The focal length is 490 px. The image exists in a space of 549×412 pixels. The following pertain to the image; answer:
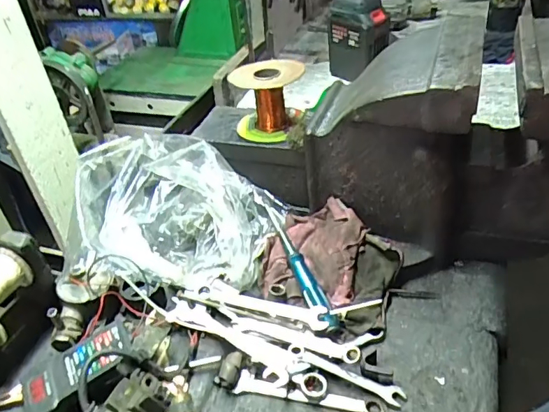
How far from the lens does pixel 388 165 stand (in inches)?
22.22

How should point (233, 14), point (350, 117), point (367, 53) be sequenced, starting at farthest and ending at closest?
point (233, 14) → point (367, 53) → point (350, 117)

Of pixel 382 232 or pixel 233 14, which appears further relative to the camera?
pixel 233 14

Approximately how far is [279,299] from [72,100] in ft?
2.070

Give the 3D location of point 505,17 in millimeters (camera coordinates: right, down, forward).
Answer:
(517, -422, 1089)

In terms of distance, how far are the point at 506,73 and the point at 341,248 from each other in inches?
25.55

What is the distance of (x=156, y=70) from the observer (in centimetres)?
140.4

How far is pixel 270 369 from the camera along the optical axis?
0.519 meters

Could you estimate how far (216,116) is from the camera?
72.2cm

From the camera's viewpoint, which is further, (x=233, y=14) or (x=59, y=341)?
(x=233, y=14)

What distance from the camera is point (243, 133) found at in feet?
2.190

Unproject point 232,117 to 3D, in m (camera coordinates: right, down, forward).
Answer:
(-0.061, -0.129, 0.716)

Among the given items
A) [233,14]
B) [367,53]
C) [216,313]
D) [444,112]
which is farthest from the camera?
[233,14]

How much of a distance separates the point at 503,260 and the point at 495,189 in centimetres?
10.6

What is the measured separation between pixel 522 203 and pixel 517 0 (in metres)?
0.740

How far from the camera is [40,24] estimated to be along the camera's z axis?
1776 mm

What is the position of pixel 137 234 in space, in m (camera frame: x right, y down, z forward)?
(-0.182, 0.038, 0.656)

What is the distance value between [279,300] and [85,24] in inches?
61.30

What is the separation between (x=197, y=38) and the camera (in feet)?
4.480

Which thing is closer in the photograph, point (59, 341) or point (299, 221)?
point (59, 341)

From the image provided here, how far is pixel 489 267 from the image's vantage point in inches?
24.57

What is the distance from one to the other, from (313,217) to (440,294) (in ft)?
0.606

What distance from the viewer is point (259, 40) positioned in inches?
43.91
